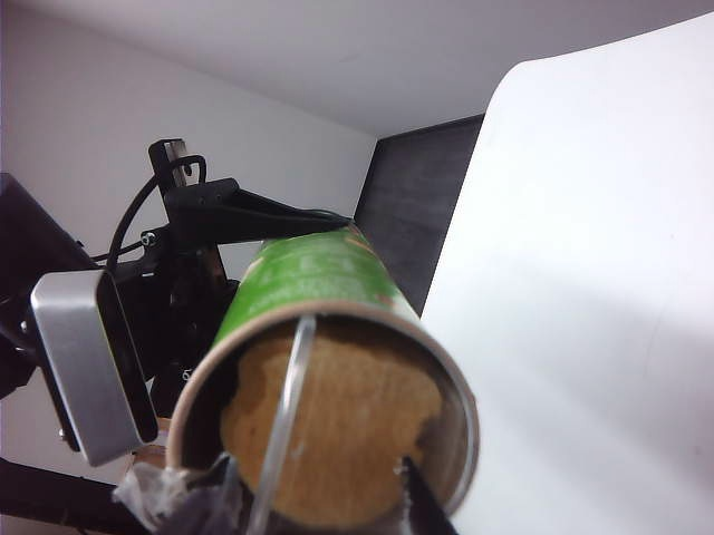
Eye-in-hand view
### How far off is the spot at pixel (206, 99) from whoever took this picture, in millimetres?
2426 mm

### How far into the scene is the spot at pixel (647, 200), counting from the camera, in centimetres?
34.9 cm

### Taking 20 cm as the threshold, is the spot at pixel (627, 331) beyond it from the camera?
Yes

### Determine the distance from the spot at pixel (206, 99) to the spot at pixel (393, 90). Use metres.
1.001 m

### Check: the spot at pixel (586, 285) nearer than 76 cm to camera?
Yes

